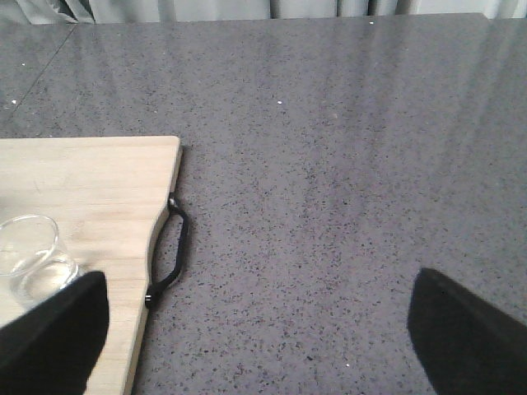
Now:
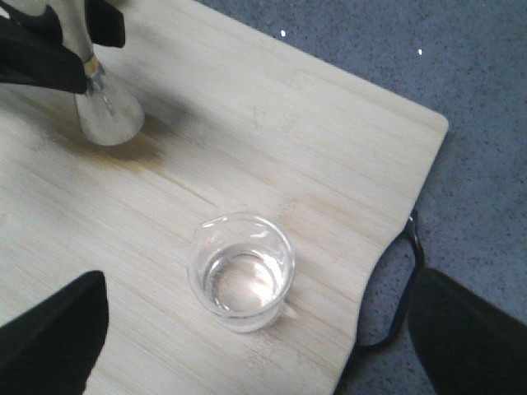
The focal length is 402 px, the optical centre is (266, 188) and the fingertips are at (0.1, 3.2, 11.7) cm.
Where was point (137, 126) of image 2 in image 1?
out of view
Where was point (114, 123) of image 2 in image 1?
out of view
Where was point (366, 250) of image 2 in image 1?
[142, 226]
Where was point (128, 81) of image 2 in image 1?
out of view
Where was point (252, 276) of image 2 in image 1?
[55, 275]
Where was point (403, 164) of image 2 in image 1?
[154, 170]
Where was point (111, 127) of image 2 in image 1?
out of view
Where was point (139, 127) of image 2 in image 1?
out of view
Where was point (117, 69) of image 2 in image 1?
out of view
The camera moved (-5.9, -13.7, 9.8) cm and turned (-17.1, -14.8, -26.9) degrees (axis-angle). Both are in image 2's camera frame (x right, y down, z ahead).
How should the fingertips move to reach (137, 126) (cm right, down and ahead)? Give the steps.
Same point in image 1: out of view, so can't triangulate
Depth by eye ≈ 25.6 cm
Right of the camera = (x − centre x) × depth / focal length = (137 − 266) × 25.6 / 402 = -8.2 cm
Down from the camera = (y − centre y) × depth / focal length = (126 − 188) × 25.6 / 402 = -3.9 cm
Offset = (right, down, depth) − fingertips = (-8.2, -3.9, 25.6) − (0.1, 3.2, 11.7) = (-8.3, -7.1, 13.9) cm
Would the fingertips close on that exact spot? no
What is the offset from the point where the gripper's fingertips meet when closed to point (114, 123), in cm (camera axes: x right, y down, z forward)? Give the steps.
Same point in image 1: out of view, so can't triangulate
Depth by eye ≈ 24.1 cm
Right of the camera = (x − centre x) × depth / focal length = (114 − 266) × 24.1 / 402 = -9.1 cm
Down from the camera = (y − centre y) × depth / focal length = (123 − 188) × 24.1 / 402 = -3.9 cm
Offset = (right, down, depth) − fingertips = (-9.1, -3.9, 24.1) − (0.1, 3.2, 11.7) = (-9.2, -7.1, 12.4) cm
Would the fingertips close on that exact spot? no
